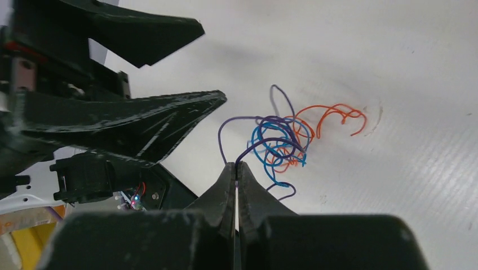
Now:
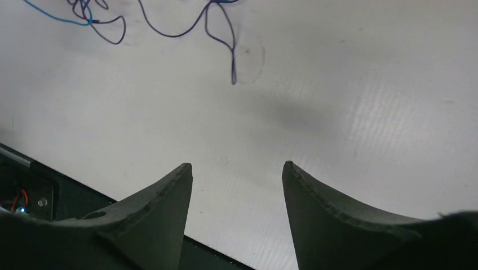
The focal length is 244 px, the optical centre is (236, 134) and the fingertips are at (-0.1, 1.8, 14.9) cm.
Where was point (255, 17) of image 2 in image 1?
[378, 81]
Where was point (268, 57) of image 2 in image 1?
[383, 115]
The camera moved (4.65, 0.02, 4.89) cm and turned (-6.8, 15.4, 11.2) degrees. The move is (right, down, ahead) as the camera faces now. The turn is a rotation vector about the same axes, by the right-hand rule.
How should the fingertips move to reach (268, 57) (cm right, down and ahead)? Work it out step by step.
In image 1: (383, 115)
Lens distortion: too large to triangulate
Estimated depth ≈ 23.4 cm
Right of the camera = (x - centre x) × depth / focal length = (268 - 236) × 23.4 / 244 = 3.1 cm
Down from the camera = (y - centre y) × depth / focal length = (57 - 134) × 23.4 / 244 = -7.4 cm
Offset = (right, down, depth) - fingertips = (3.1, -7.4, 23.4) - (-0.1, 1.8, 14.9) = (3.2, -9.2, 8.5) cm
Would closing now pinch that exact spot? no
